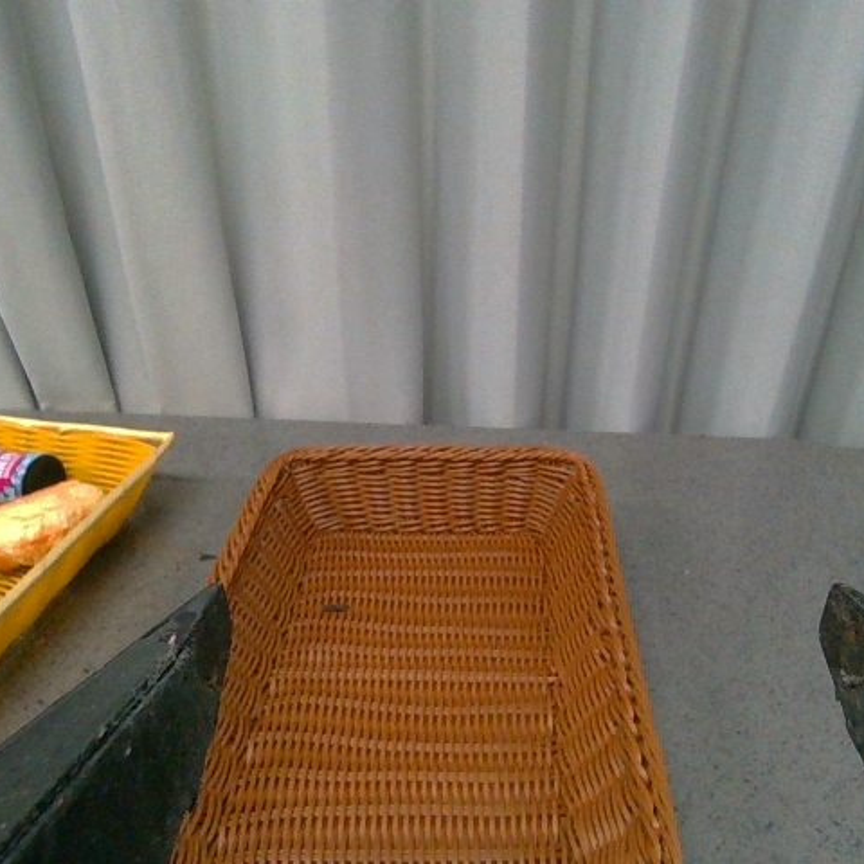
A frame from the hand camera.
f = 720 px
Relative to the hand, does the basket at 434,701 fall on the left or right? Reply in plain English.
Pretty sure it's left.

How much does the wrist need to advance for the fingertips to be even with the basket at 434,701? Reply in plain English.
Still 20.2 centimetres.

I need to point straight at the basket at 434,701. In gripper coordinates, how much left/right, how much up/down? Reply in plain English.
You'd move 1.9 centimetres to the left and 26.1 centimetres down.

